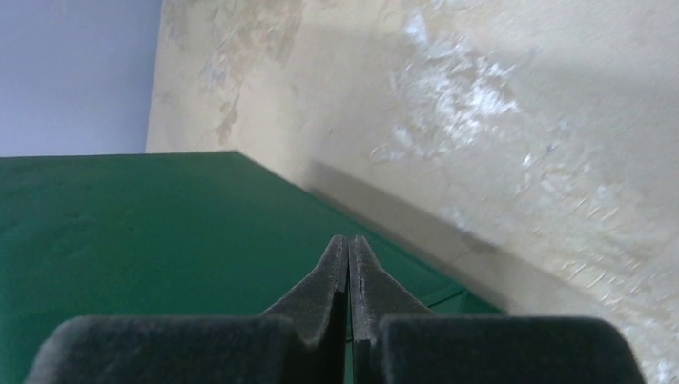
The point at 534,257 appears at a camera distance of 22 centimetres.
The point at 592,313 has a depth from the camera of 20 centimetres.
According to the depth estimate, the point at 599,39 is 19 centimetres from the camera.
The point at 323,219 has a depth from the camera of 27 centimetres.
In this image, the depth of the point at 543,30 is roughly 21 centimetres.
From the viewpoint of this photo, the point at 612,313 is 19 centimetres away.
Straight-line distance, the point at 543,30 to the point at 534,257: 12 centimetres.
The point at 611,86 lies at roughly 19 centimetres from the camera.
